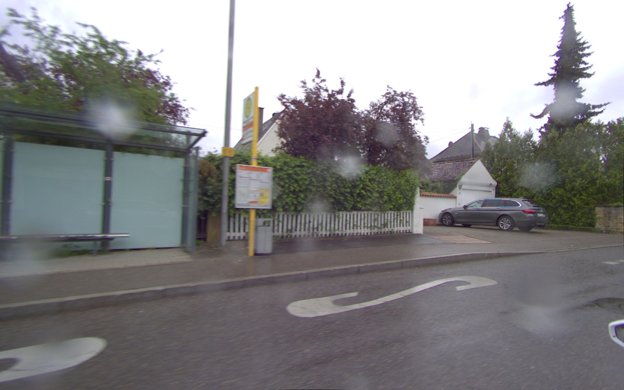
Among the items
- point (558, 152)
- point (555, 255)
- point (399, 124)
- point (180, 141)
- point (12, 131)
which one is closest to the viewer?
point (12, 131)

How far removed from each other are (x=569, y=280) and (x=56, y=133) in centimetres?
1001

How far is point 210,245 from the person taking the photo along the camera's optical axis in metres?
7.63

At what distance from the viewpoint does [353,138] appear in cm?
1026

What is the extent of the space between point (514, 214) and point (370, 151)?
316 inches

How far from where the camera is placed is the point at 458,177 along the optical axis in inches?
736

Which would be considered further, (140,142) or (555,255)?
(555,255)

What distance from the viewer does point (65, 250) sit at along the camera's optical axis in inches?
242

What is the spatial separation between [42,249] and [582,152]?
22530mm

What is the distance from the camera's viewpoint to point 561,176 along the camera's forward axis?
17.7 meters

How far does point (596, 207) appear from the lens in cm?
1599

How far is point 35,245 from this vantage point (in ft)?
19.5

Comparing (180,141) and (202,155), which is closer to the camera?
(180,141)

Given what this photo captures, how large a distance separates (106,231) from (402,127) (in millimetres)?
9225

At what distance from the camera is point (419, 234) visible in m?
10.6

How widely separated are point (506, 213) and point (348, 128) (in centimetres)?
914

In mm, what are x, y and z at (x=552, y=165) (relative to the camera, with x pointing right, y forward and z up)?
(13579, 18219, 1765)

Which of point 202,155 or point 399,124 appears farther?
point 399,124

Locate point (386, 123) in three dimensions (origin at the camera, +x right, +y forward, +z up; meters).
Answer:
(2.33, 10.40, 2.29)

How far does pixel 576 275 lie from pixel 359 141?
5988 millimetres

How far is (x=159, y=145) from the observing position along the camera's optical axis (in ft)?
23.2

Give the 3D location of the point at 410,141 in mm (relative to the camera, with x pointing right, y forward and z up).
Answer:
(3276, 10901, 1824)

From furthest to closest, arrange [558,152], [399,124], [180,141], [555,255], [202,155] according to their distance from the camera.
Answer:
[558,152] → [399,124] → [555,255] → [202,155] → [180,141]
